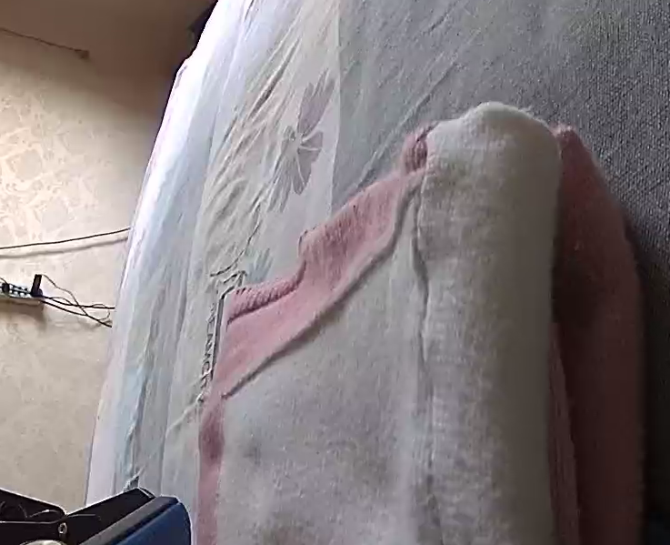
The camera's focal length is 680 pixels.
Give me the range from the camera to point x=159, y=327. ~32 inches
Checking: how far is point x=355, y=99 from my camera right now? ~15 inches
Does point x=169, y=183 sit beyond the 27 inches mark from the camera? yes
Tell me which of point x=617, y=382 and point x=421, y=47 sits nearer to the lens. point x=617, y=382
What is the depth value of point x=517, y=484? ~4 inches
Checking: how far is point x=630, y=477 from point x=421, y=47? ~10 inches
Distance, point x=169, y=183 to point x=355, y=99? ~31 inches
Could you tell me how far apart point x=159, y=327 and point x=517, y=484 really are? ~30 inches
